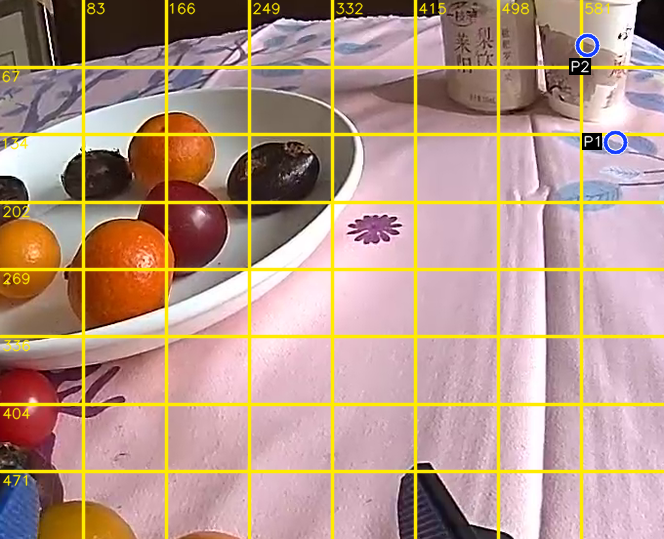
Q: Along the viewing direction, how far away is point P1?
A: approximately 32.8 cm
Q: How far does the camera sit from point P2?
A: approximately 32.4 cm
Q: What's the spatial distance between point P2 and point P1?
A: approximately 5.9 cm
